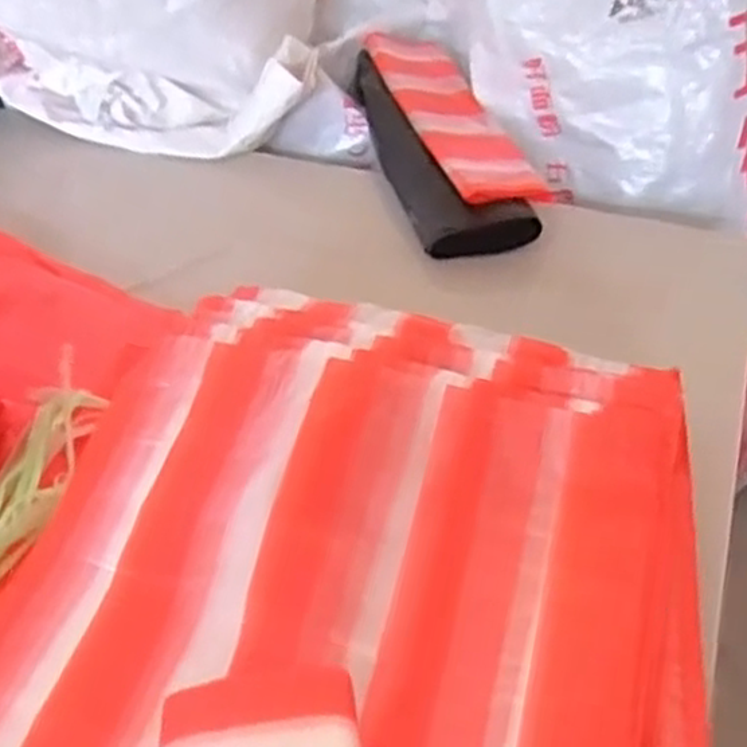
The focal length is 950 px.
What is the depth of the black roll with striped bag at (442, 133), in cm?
86.4
